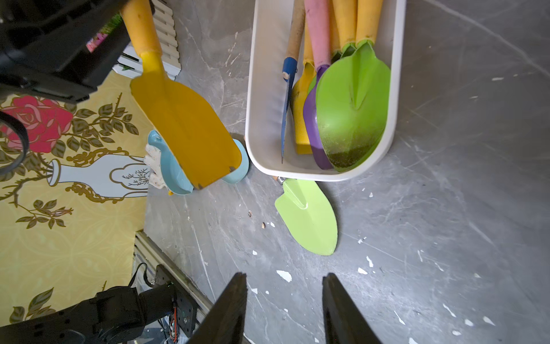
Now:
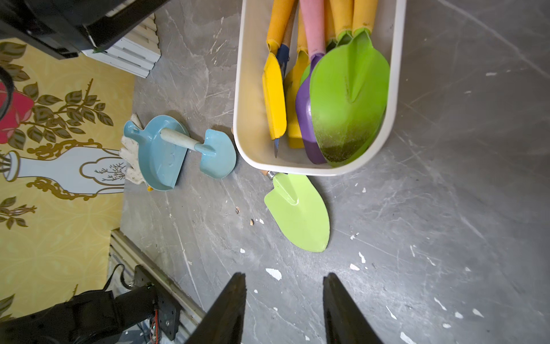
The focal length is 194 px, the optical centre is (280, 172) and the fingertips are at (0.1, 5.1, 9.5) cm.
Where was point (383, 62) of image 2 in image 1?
[386, 71]
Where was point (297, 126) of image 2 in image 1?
[305, 133]
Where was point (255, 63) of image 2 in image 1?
[267, 75]
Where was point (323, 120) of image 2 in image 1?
[329, 127]
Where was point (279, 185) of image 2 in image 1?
[289, 190]
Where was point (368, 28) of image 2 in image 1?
[371, 39]
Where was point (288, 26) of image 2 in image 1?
[297, 41]
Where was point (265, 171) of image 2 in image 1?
[275, 176]
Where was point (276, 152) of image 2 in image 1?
[283, 159]
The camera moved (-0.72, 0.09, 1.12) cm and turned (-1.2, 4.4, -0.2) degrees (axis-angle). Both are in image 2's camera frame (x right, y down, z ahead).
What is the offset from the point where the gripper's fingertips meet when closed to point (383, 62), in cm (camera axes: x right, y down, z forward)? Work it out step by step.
Match in image 1: (386, 71)
Lens distortion: small
Corrected for the turn = (386, 71) rotated by (1.2, -4.4, 0.2) degrees = (369, 70)
Disparity in x = 369 - 383 = -14 px
Pixels from centre = 369 - 280 = 89 px
Depth = (focal length · move right - pixels from centre · move ahead) / disparity = (194 · (-0.72) - 89 · 1.12) / (-14) = (-139.68 - 99.68) / (-14) = -239.36 / (-14) = 17.1 cm
Right of the camera ≈ 9.1 cm
Down from the camera ≈ -9.1 cm
From the fingertips = (right, down, depth) - fingertips = (9.1, -9.1, 17.1) - (0.1, 5.1, 9.5) = (9.0, -14.2, 7.6) cm
Between the fingers? no
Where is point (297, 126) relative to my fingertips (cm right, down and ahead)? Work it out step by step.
Match in image 1: (305, 133)
Lens distortion: small
Corrected for the turn = (305, 133) rotated by (1.2, -4.4, 0.2) degrees = (290, 129)
Disparity in x = 290 - 297 = -7 px, too small to triangulate
Estimated depth ≈ 23.3 cm
Right of the camera ≈ 2.1 cm
Down from the camera ≈ -5.2 cm
From the fingertips = (right, down, depth) - fingertips = (2.1, -5.2, 23.3) - (0.1, 5.1, 9.5) = (2.0, -10.3, 13.8) cm
Between the fingers? no
